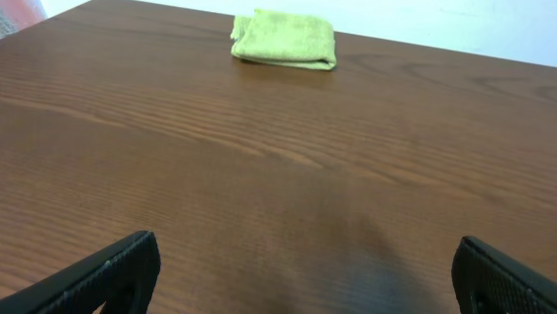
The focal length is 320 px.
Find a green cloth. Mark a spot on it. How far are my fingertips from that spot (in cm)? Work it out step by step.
Where the fingertips would meet: at (300, 250), depth ~ 9.5 cm
Green cloth: at (285, 40), depth ~ 47.5 cm
Ahead = object depth - fingertip depth = 47.5 - 9.5 = 38.0 cm
Right of the fingertips ~ -2.6 cm
Down from the fingertips ~ -17.5 cm
Total distance = sqrt(ahead**2 + right**2 + down**2) = sqrt(38.0**2 + (-2.6)**2 + (-17.5)**2) = 41.9 cm
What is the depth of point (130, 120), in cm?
36.0
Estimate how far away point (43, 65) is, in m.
0.43
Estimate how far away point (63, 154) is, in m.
0.32
